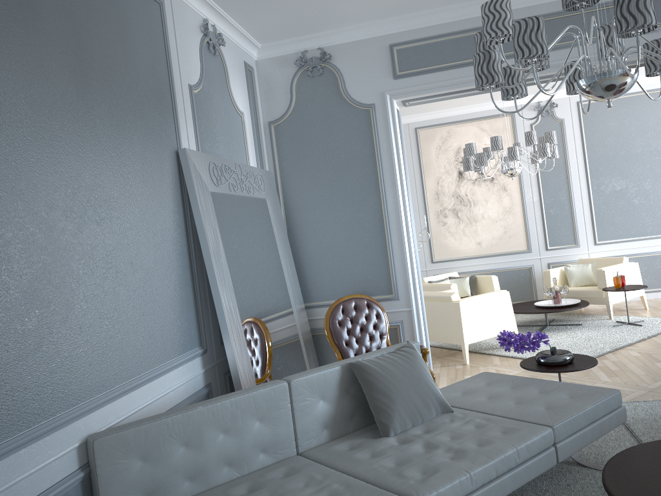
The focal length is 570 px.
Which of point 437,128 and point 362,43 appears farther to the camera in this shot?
point 437,128

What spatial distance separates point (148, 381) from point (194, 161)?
1149 millimetres

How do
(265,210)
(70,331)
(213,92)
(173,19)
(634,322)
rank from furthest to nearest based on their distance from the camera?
(634,322) > (265,210) > (213,92) > (173,19) > (70,331)

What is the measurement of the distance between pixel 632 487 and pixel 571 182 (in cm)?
587

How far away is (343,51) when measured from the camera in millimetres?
4220

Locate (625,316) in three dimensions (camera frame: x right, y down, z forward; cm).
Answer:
(320, 85, 620)

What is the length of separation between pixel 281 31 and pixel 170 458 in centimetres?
301

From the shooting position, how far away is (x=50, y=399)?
1.84 meters

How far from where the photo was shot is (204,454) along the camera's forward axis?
7.08 ft

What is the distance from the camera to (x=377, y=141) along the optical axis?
4.17 meters

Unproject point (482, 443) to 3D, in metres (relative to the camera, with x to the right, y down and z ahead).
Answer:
(0.60, 0.81, 2.27)

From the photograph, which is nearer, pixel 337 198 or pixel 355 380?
pixel 355 380

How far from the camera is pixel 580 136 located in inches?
287

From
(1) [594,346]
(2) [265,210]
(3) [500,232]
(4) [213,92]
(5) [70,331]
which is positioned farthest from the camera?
(3) [500,232]

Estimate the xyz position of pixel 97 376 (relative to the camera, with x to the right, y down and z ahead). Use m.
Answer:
(-0.85, 0.50, 2.08)

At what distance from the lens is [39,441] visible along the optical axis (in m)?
1.77

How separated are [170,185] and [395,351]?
136cm

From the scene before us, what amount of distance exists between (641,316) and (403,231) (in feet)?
11.5

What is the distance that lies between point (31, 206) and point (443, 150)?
20.9ft

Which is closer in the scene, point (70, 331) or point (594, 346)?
point (70, 331)

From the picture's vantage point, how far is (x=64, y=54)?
2.12 meters

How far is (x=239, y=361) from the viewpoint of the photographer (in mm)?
2898

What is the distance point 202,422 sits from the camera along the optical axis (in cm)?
216
